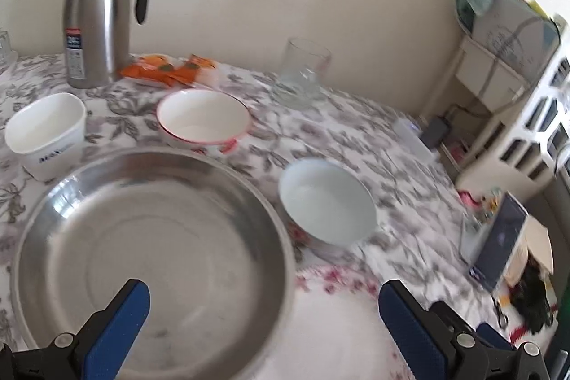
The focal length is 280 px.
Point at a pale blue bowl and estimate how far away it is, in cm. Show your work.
Location: (326, 203)
Edge pixels: (302, 159), (346, 247)
Size in the image = sqrt((346 - 302)**2 + (247 - 159)**2) = 98 px
Physical size ~ 11.1 cm
Depth = focal length * physical size / size in the image = 280 * 11.1 / 98 = 31.7 cm
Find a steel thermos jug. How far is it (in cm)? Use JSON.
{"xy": [100, 12], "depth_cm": 29.9}
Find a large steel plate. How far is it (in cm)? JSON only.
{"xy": [156, 268], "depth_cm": 22.0}
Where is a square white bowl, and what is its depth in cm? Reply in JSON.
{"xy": [46, 133], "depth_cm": 29.2}
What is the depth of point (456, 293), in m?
0.311
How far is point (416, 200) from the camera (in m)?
0.411
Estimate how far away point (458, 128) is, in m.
0.685
